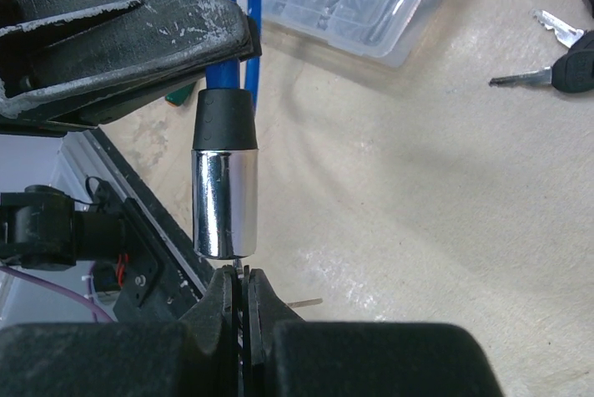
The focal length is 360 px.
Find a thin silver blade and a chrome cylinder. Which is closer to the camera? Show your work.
Thin silver blade: at (536, 78), depth ~ 20.8 cm
Chrome cylinder: at (224, 177), depth ~ 12.0 cm
Comparison: 12.0 < 20.8
Closer: chrome cylinder
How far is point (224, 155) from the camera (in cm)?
11.9
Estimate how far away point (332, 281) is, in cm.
28.3
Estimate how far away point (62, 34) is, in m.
0.119
